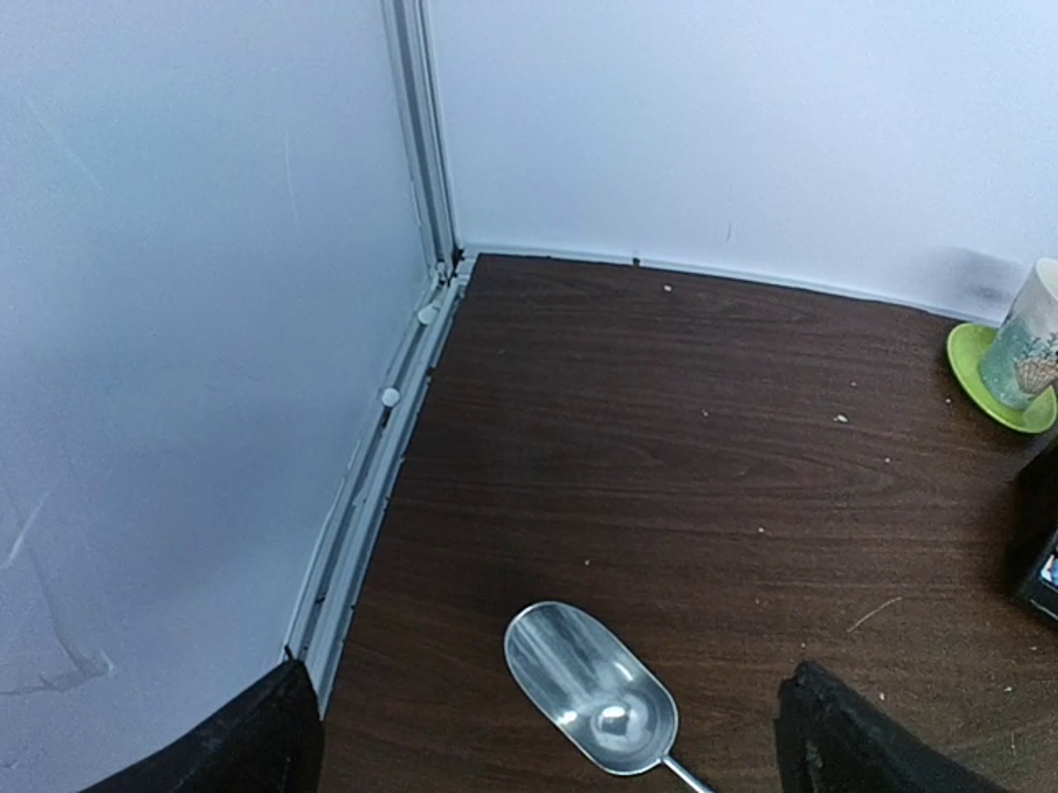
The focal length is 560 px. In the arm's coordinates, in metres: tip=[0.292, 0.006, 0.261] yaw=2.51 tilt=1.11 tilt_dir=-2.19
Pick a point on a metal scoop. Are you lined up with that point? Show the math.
Metal scoop: pixel (586, 681)
Spot straight below the gripper: (552, 768)
Offset right in the image ≈ 0.019 m
Offset up in the image ≈ 0.047 m
Image right, in the arm's axes = (cos(yaw), sin(yaw)) = (cos(2.51), sin(2.51)) = (-0.807, 0.590)
Image up, in the arm's axes = (-sin(yaw), cos(yaw)) = (-0.590, -0.807)
Move = offset right × image right + offset up × image up = 0.019 × (-0.807, 0.590) + 0.047 × (-0.590, -0.807) = (-0.043, -0.027) m
New position = tip + move = (0.292, 0.006) + (-0.043, -0.027) = (0.249, -0.021) m
Length of the move = √((-0.043)² + (-0.027)²) = 0.051 m
Lined up (within 0.02 m)? 0.051 ≥ 0.02, so no
